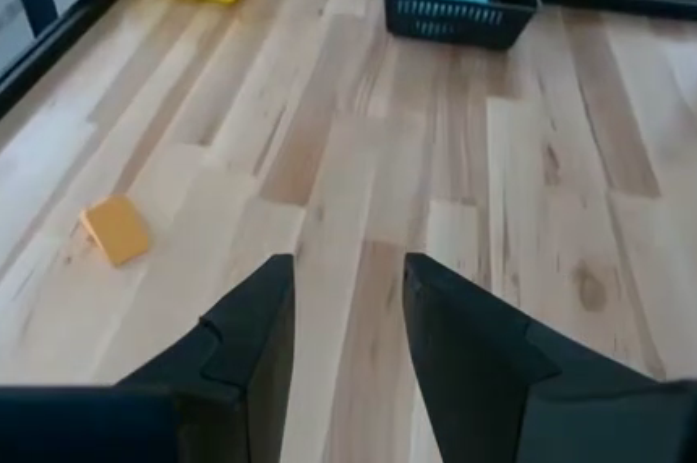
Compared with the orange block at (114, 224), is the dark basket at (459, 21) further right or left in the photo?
Right.

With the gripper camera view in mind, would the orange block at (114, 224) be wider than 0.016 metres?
Yes.

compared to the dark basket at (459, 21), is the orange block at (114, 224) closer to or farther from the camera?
Closer.

